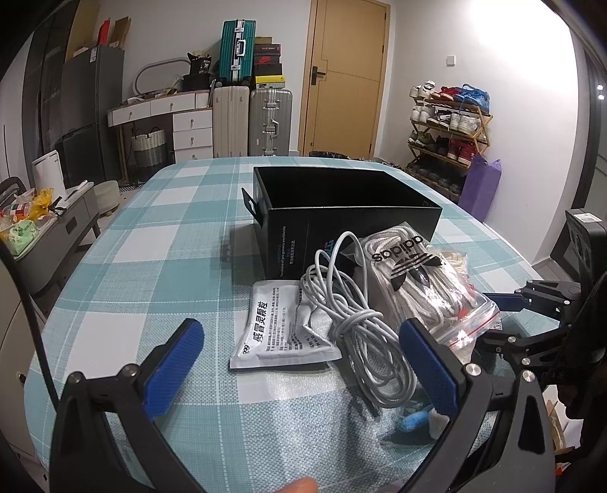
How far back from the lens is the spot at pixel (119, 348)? About 12.5 centimetres.
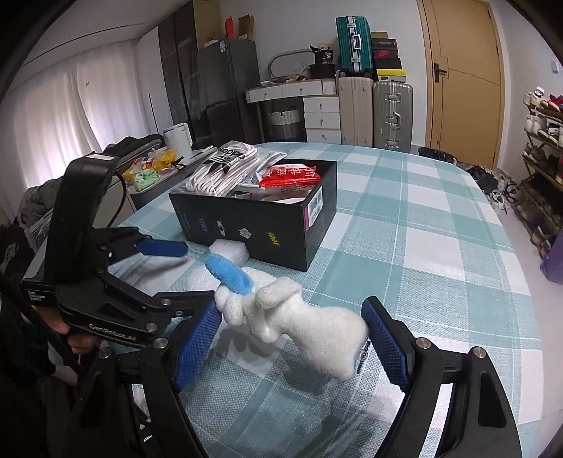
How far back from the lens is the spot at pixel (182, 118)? About 262.1 centimetres.
